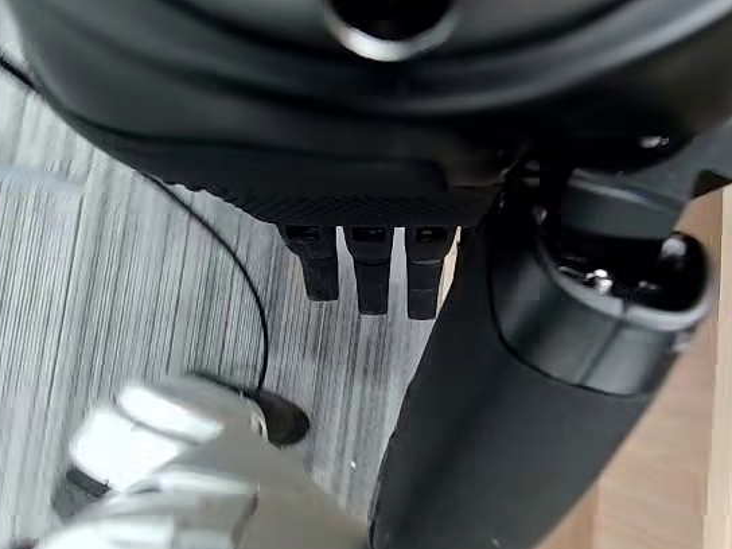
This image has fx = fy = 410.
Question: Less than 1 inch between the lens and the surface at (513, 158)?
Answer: no

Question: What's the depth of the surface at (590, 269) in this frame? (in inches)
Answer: 2.4 inches

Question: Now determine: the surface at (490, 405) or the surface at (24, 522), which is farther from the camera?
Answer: the surface at (24, 522)

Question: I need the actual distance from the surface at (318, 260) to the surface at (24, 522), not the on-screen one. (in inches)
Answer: 22.5 inches

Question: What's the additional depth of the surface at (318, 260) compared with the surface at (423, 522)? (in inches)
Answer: 2.5 inches

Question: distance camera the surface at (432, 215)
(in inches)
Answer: 3.2 inches

